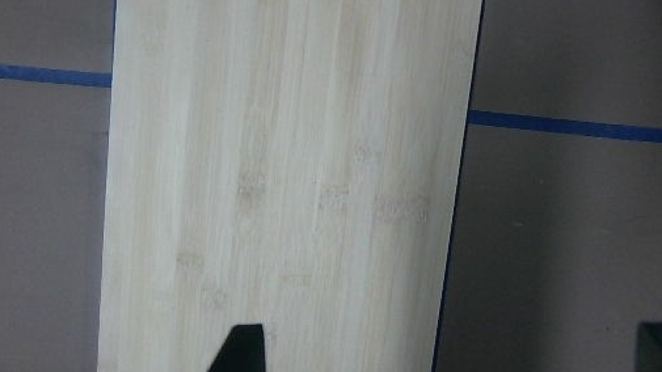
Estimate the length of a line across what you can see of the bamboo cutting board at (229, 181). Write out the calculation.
Actual size ≈ 24.1 cm
Opposite edges: (107, 167), (451, 207)
Apparent size = √((451 - 107)² + (207 - 167)²) = 346 px
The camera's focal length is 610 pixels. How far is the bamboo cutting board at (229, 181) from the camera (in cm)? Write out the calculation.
Distance from the camera = focal length · actual size / apparent size = 610 · 24.1 / 346 = 42.5 cm
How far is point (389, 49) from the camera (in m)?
0.41
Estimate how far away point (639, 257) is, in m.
0.44
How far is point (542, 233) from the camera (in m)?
0.44
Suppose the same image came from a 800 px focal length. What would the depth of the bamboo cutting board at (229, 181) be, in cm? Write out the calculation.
Distance from the camera = focal length · actual size / apparent size = 800 · 24.1 / 346 = 55.7 cm
